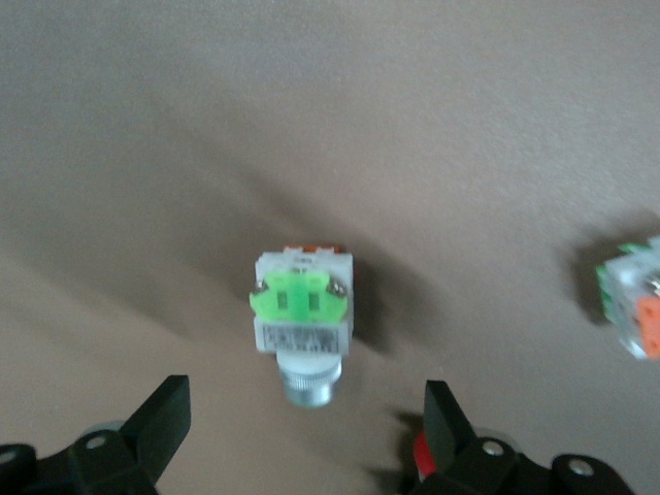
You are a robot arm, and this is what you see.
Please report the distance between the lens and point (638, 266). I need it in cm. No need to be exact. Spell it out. fourteen centimetres
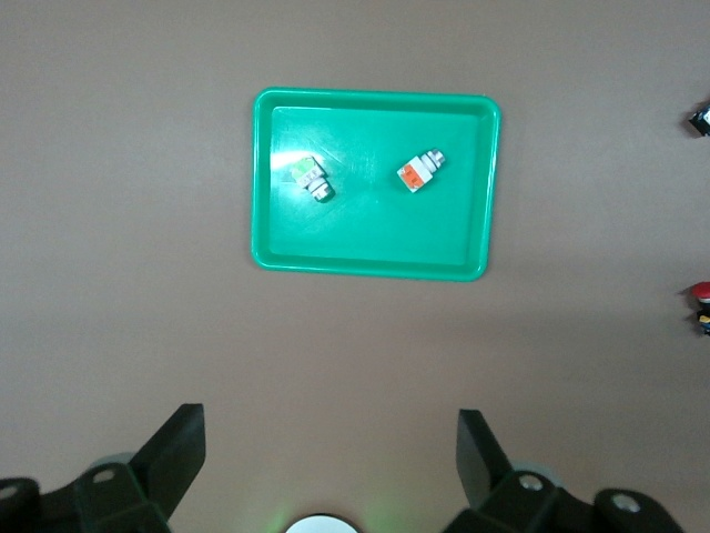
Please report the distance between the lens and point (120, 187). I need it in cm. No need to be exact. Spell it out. sixty-four centimetres
